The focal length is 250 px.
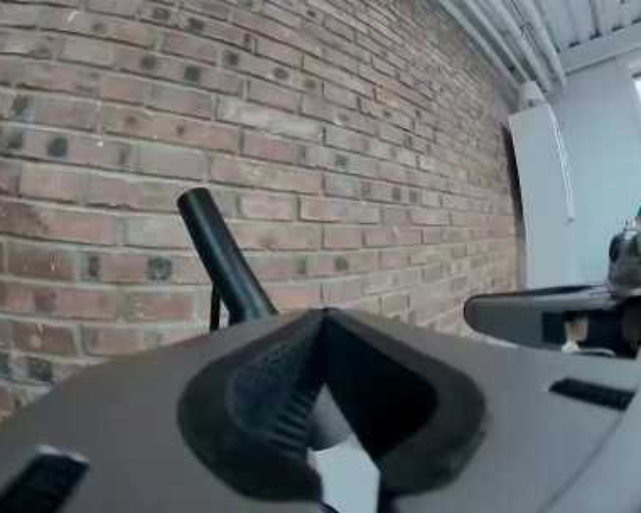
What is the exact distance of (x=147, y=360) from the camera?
0.07m

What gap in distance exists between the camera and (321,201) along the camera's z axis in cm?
53.3

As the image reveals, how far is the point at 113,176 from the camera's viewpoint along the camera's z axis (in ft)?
1.03

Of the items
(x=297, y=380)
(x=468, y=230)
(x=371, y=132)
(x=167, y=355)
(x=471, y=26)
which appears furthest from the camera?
(x=471, y=26)

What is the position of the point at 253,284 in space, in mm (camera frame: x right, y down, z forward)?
(-72, 32, 279)

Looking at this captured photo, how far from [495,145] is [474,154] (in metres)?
0.35

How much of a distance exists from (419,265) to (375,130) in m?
0.41

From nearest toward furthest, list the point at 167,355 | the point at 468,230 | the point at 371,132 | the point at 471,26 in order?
the point at 167,355 < the point at 371,132 < the point at 468,230 < the point at 471,26

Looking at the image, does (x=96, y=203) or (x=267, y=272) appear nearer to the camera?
(x=96, y=203)

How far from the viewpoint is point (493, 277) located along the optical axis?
1.09 m

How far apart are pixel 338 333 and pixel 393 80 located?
2.707 feet

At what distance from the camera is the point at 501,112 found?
4.220 feet

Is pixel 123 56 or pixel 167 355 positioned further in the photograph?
pixel 123 56

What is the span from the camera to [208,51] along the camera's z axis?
357 millimetres

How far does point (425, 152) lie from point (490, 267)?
0.66m

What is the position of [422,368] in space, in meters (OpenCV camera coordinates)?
(0.029, 0.033, 0.071)

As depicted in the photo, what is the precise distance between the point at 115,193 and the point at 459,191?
40.48 inches

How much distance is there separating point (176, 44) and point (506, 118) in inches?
77.17

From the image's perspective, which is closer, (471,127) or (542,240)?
(471,127)

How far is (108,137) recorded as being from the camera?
29.8 cm

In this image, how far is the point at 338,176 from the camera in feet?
1.81

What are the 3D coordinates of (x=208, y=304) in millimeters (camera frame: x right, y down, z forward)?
(-187, 86, 421)

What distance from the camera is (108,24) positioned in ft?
0.80
